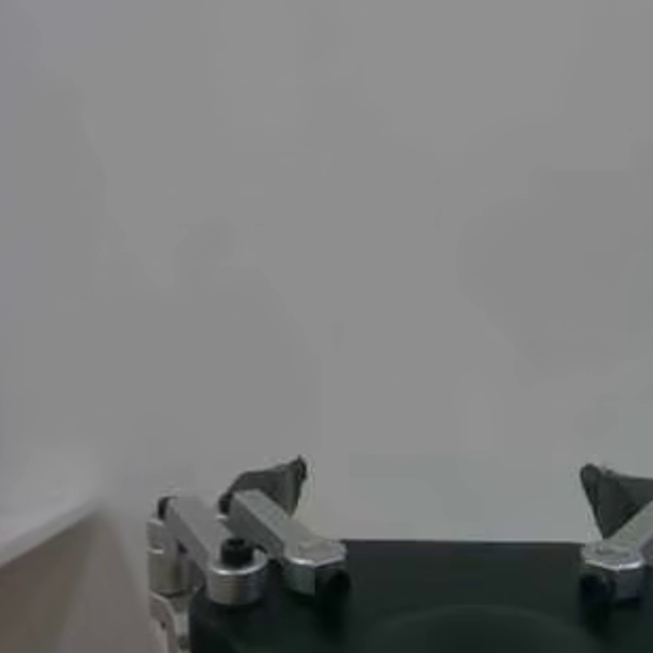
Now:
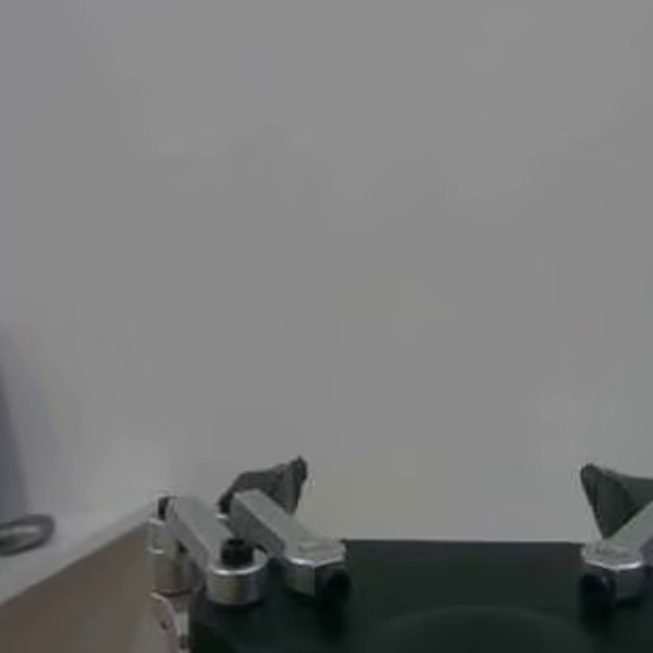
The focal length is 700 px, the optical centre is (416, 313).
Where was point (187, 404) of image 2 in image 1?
[113, 409]
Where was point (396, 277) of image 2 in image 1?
[326, 285]
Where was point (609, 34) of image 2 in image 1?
[535, 55]
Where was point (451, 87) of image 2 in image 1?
[382, 100]
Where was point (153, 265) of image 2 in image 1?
[79, 267]
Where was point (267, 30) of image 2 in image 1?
[199, 35]
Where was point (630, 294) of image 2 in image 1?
[551, 306]
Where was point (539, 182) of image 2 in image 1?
[467, 196]
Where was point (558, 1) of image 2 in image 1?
[488, 20]
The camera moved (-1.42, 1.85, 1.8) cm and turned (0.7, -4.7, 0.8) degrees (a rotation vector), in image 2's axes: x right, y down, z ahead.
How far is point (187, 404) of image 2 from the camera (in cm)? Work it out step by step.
Match in image 1: (113, 409)
Lens distortion: small
Without the rotation = (113, 409) rotated by (-0.7, 4.7, -0.8) degrees = (180, 418)
Parallax in y = 418 - 404 = 14 px
Pixels from centre = 418 - 313 = 105 px
Depth = (focal length · move down - pixels from centre · move ahead) / parallax = (700 · 1.85 - 105 · 1.8) / 14 = (1295 - 189) / 14 = 1106 / 14 = 79.0 cm
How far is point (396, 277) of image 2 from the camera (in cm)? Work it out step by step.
Match in image 1: (326, 285)
Lens distortion: small
Without the rotation = (326, 285) rotated by (-0.7, 4.7, -0.8) degrees = (384, 295)
Parallax in y = 295 - 277 = 18 px
Pixels from centre = 295 - 313 = -18 px
Depth = (focal length · move down - pixels from centre · move ahead) / parallax = (700 · 1.85 - (-18) · 1.8) / 18 = (1295 - (-32.4)) / 18 = 1327.4 / 18 = 73.7 cm
